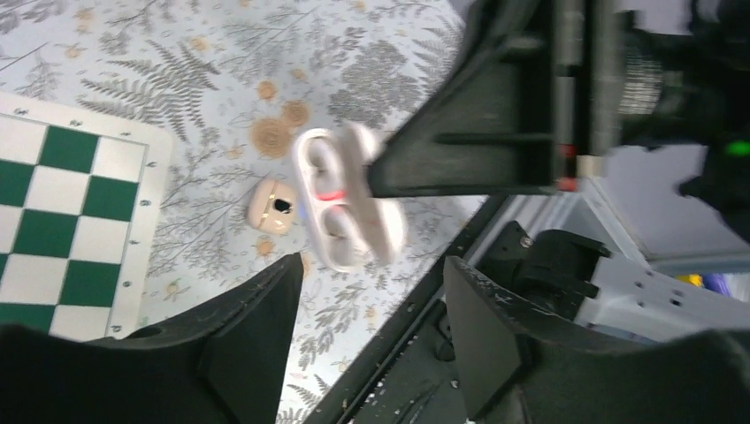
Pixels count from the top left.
TCP approach offset of the chessboard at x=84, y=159 (cm) = 16.8
claw tip to the small white earbud at x=324, y=156 distance (cm) = 5.2
left or right from the jaws to the chessboard = left
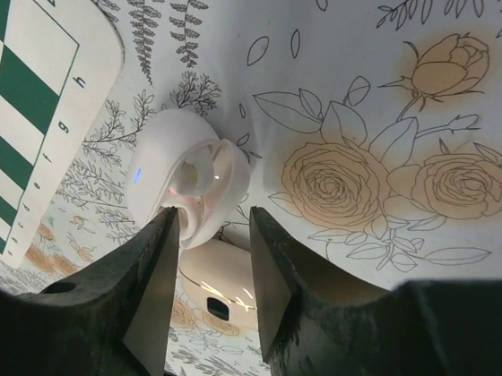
TCP approach offset of the smooth white earbud at x=194, y=175 (cm) = 0.9
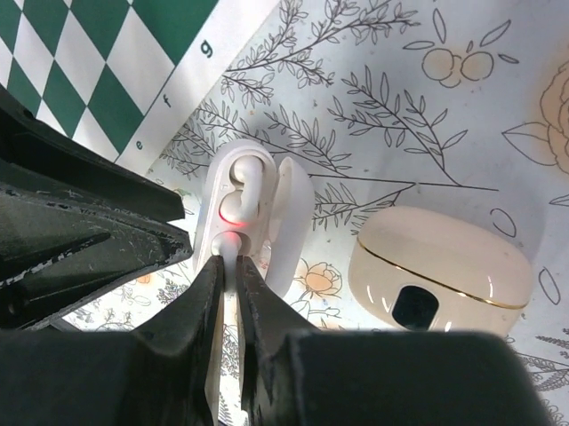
TCP approach offset of the earbud (cm) = 1.2
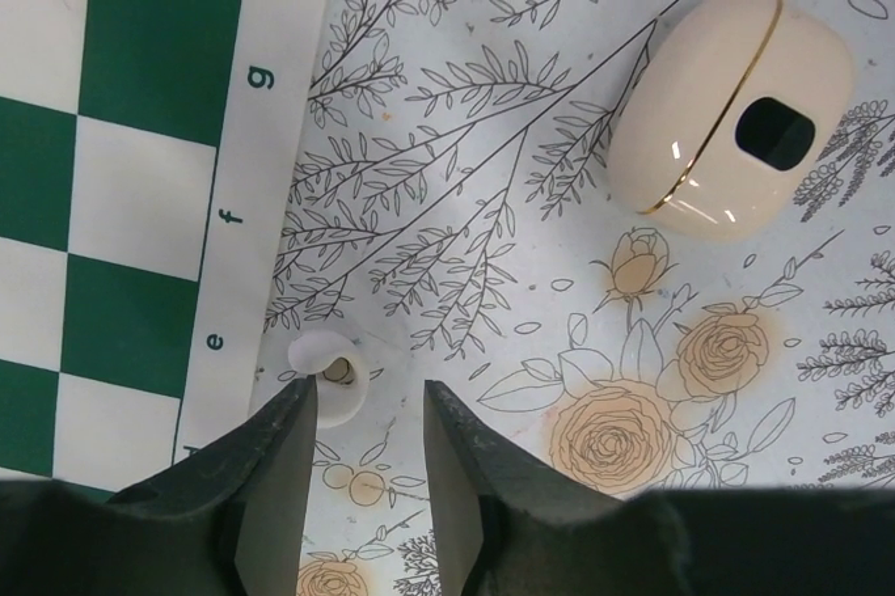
TCP approach offset of the charging case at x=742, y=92 (cm) = 3.6
